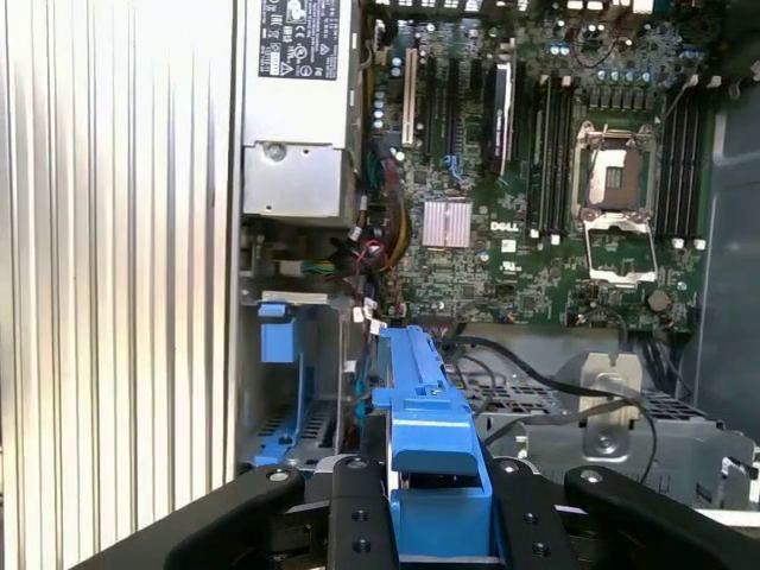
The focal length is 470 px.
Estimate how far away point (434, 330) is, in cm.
44.6
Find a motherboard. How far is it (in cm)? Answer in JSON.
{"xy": [548, 131], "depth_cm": 43.2}
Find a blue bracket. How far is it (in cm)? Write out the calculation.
Location: (444, 523)
Endpoints: (390, 449), (476, 436)
Size in pixels = sqrt((476 - 390)^2 + (449 - 436)^2) = 87 px
Actual size ≈ 1.9 cm
Distance = focal length * actual size / size in pixels = 470 * 1.9 / 87 = 10.3 cm
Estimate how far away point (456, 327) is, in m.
0.453
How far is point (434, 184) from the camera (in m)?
0.440
